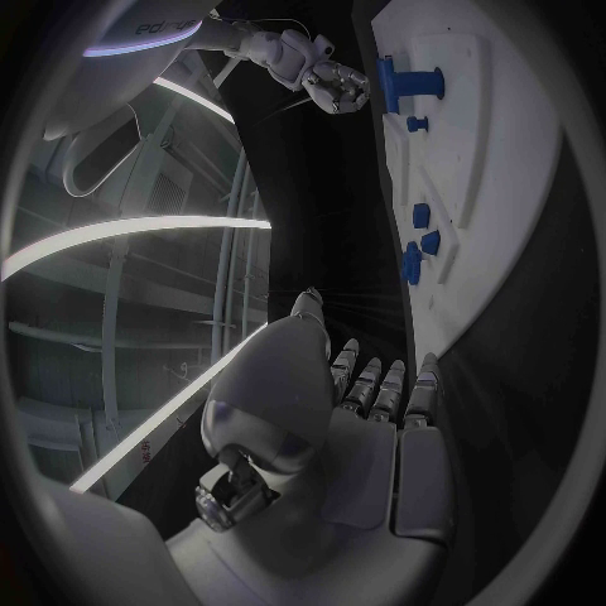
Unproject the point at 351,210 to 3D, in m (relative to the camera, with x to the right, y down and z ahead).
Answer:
(0.422, -0.678, 1.400)

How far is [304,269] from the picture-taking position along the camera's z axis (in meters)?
1.550

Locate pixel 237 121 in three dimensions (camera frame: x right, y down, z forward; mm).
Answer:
(-585, -1290, 1101)

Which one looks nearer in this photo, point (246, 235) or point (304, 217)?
point (304, 217)

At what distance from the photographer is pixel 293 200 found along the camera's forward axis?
1554 mm

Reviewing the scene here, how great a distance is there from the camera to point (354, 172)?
1180 millimetres

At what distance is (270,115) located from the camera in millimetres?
1031

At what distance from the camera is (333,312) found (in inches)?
50.34

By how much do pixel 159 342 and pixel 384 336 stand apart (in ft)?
8.060

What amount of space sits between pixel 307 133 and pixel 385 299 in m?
1.183

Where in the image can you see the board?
[505, 190]

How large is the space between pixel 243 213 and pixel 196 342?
167.7 cm

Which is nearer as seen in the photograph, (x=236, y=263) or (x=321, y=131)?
(x=321, y=131)

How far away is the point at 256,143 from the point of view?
1.231m

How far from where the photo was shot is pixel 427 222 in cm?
15.5

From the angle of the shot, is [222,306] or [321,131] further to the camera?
[222,306]

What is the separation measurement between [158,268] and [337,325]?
2.226 m

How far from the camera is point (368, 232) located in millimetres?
1283
